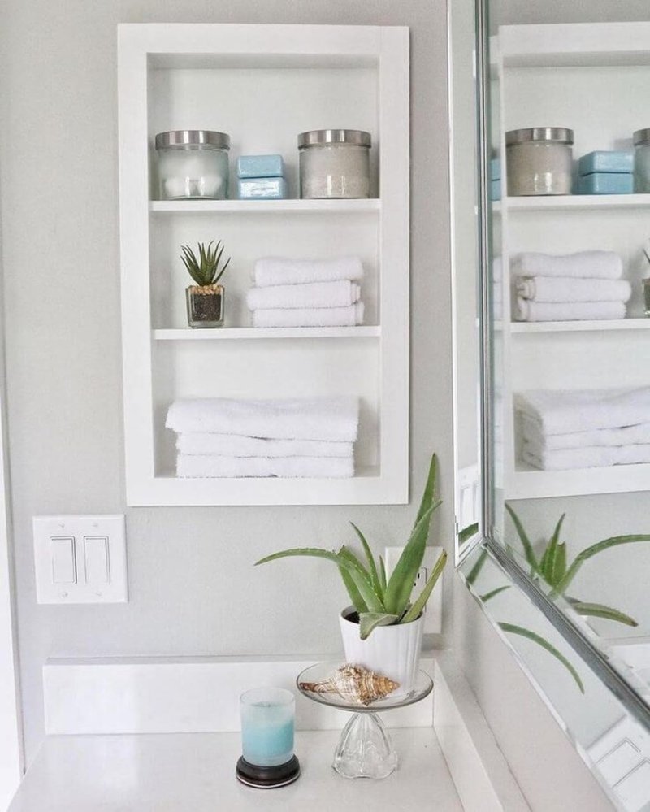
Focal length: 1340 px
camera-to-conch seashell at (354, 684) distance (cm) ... 154
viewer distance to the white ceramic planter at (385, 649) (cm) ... 157
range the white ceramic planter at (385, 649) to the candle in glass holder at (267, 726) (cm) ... 16
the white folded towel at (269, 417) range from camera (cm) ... 165
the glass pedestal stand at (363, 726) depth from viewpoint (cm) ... 159
